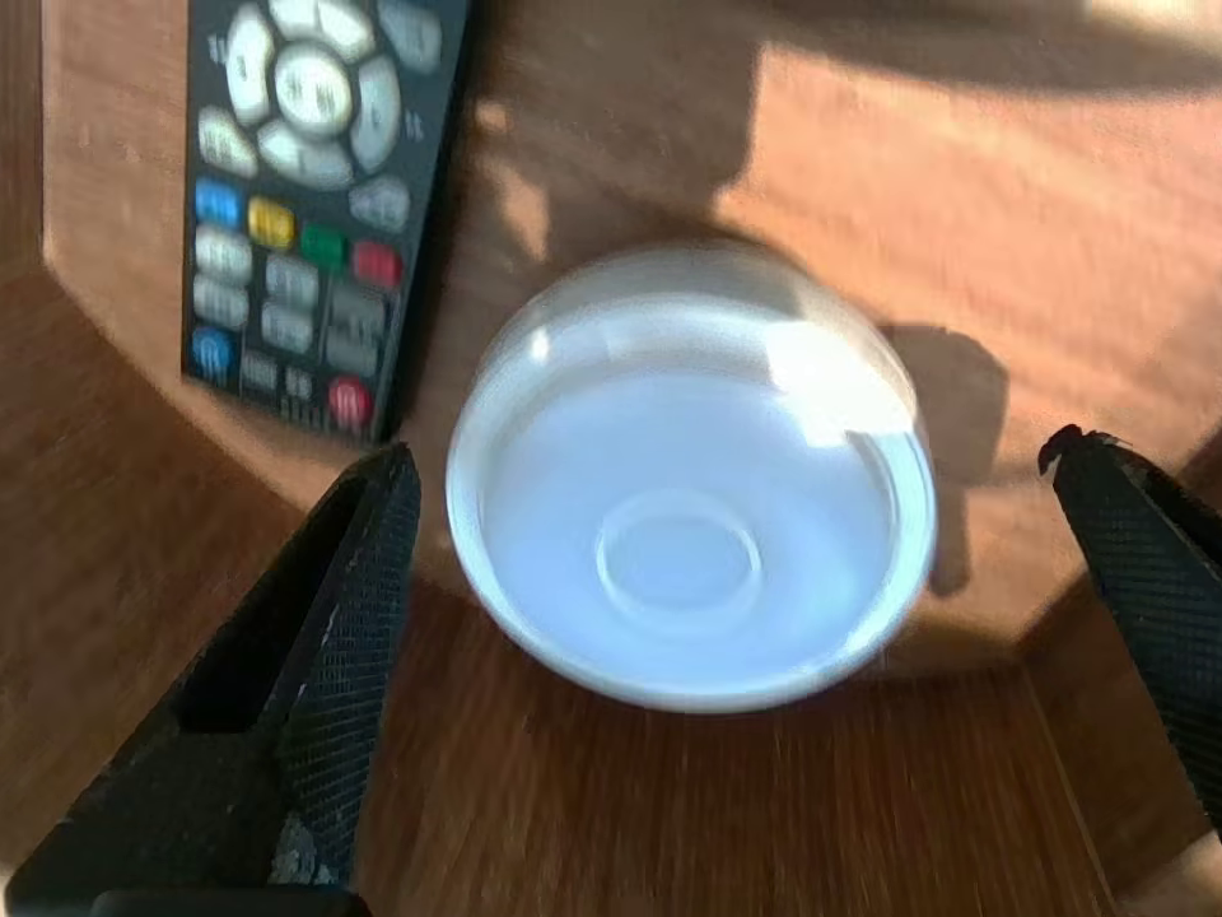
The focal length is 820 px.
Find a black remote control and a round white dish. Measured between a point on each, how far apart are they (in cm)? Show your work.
Black remote control: pixel (304, 205), depth ≈ 16.1 cm
Round white dish: pixel (686, 478), depth ≈ 12.6 cm
Difference in the image plane ≈ 8.9 cm
Depth difference = 16.1 - 12.6 = 3.5 cm
Total distance = √(difference in the image plane² + depth difference²) = √(8.9² + 3.5²) = 9.6 cm
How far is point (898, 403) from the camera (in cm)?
12.5
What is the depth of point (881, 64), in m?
0.15
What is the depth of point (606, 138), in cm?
16.1
